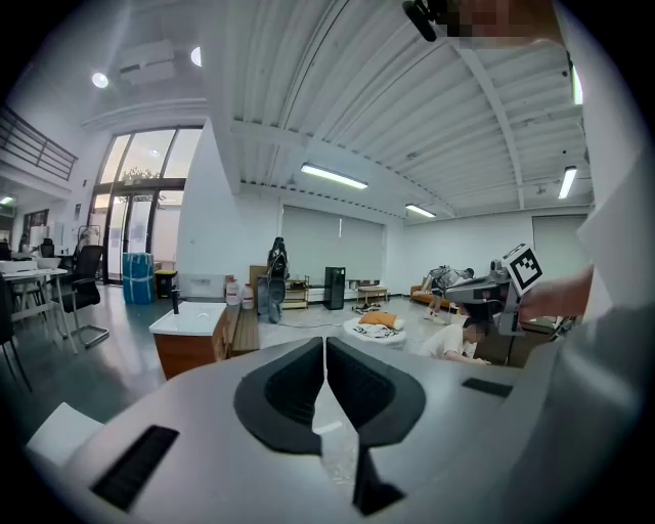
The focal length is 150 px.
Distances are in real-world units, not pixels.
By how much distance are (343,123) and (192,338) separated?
2.516 metres

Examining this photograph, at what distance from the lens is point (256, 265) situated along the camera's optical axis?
11.084 feet

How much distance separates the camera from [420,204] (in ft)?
12.045

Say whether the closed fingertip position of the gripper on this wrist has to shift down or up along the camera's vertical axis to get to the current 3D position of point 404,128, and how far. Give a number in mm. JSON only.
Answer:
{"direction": "up", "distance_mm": 1726}

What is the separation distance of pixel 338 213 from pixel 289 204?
1.393 meters

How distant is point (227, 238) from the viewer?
3093mm

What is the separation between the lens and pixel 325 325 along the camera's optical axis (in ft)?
8.893

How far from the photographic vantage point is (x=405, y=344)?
2.036 m

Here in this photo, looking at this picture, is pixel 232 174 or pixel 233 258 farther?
pixel 233 258

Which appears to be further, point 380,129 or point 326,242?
point 326,242

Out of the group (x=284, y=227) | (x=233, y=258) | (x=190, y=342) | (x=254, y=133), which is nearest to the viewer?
(x=190, y=342)

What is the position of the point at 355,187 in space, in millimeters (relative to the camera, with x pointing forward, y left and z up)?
(3291, -736, 1729)

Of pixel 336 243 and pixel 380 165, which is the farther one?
pixel 336 243

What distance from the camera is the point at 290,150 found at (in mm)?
2097

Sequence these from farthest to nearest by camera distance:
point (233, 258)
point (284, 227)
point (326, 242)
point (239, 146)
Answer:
point (326, 242), point (284, 227), point (233, 258), point (239, 146)

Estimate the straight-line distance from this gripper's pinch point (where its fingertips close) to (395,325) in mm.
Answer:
2372

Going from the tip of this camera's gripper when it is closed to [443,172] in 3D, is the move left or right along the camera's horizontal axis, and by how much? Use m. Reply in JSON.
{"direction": "right", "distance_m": 2.107}

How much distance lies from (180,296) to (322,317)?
3100 mm

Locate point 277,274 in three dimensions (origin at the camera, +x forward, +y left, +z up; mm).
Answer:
(2589, 781, -198)

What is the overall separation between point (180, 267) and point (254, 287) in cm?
171.7

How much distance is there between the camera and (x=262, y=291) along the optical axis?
9.544ft

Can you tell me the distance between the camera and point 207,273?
290.2 centimetres

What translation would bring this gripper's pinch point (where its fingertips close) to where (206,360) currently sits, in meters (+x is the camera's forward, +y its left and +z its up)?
(0.602, 0.718, -0.539)

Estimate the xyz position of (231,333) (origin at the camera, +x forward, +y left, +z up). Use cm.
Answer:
(174.5, 119.0, -91.1)

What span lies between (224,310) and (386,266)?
4879mm

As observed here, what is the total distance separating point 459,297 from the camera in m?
0.238

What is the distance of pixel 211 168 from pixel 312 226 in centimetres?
289.9
